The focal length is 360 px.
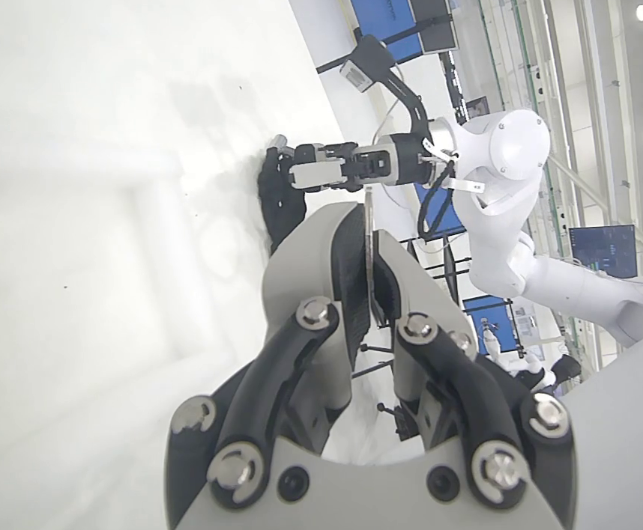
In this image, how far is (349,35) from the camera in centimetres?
388.7

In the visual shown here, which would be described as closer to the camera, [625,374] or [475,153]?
[475,153]

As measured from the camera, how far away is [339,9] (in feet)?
12.338

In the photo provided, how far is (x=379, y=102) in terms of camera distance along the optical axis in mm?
4150

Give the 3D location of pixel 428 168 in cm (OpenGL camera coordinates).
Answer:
(11.3, 10.2, -36.3)

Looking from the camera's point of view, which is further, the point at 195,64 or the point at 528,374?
the point at 528,374

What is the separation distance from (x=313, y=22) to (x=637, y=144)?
471.5 centimetres

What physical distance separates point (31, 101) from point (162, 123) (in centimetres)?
10.7

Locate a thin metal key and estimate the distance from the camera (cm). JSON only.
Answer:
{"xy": [369, 240], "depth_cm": 11.9}

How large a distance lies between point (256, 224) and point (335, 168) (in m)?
0.122

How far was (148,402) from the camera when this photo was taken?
25.9 centimetres

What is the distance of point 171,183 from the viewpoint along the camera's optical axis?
0.319 meters

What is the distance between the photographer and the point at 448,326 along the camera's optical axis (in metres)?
0.091

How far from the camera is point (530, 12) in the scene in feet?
14.525

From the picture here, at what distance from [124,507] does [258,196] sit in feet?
1.011

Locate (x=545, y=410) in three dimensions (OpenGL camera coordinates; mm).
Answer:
(45, -30, -69)

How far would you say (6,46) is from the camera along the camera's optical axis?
0.216m

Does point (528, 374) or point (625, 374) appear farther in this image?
point (528, 374)
